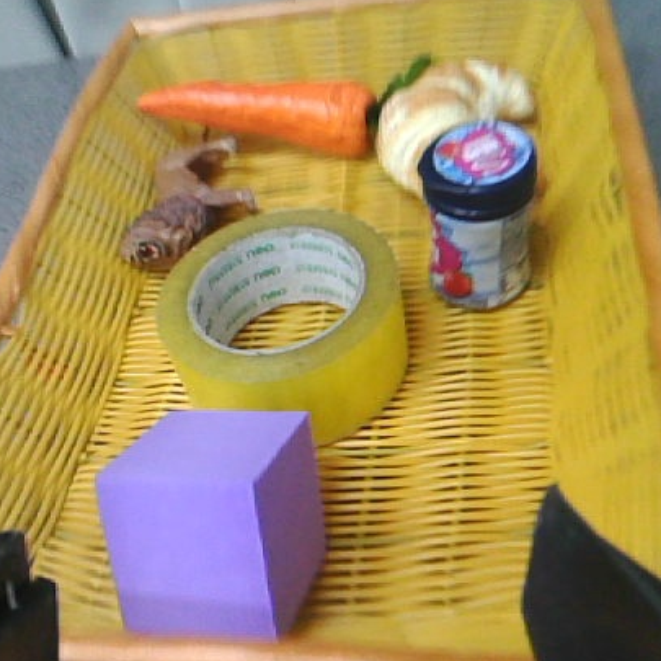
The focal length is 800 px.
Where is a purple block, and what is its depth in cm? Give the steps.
Position in the image: (216, 519)
Opposite edges: (103, 525), (323, 525)
Span in the image = 323 - 103 = 220 px
Physical span ≈ 7.6 cm
Depth = focal length · physical span / span in the image = 800 · 7.6 / 220 = 27.6 cm
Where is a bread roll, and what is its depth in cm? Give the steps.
Position in the image: (452, 100)
Opposite edges: (381, 163), (511, 71)
Span in the image = √((511 - 381)² + (163 - 71)²) = 159 px
Physical span ≈ 8.7 cm
Depth = focal length · physical span / span in the image = 800 · 8.7 / 159 = 43.8 cm
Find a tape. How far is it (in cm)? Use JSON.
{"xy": [284, 322], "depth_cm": 41.6}
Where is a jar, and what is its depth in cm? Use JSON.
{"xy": [480, 212], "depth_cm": 33.8}
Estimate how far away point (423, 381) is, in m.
0.373
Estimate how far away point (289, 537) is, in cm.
26.5
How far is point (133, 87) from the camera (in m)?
0.486
